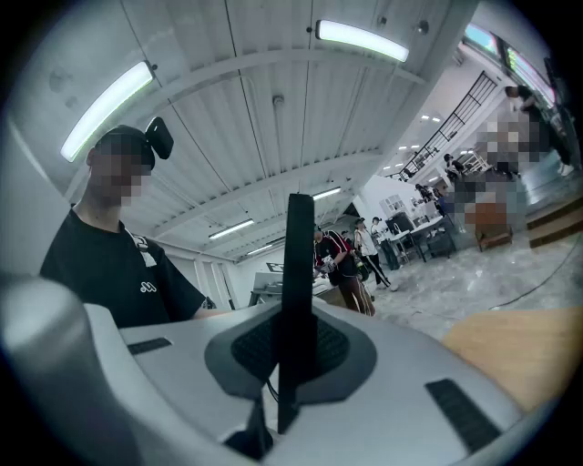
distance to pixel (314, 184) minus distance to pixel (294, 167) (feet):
2.5
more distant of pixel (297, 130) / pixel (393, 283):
pixel (393, 283)
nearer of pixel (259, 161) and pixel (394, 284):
pixel (259, 161)
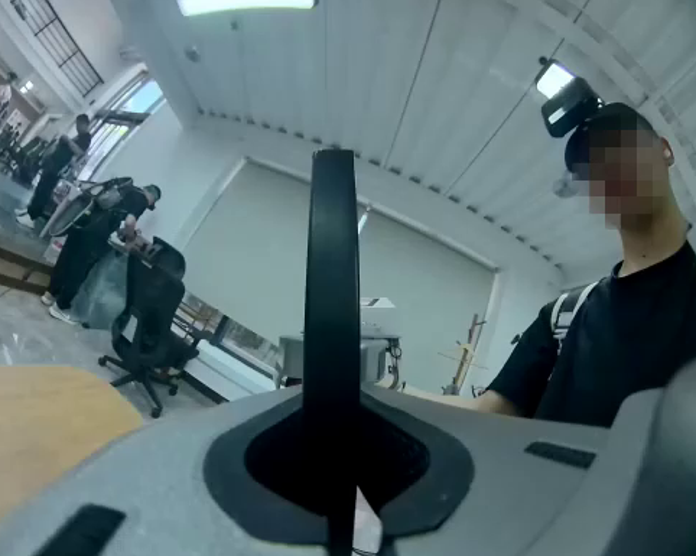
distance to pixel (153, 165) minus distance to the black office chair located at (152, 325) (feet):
3.7
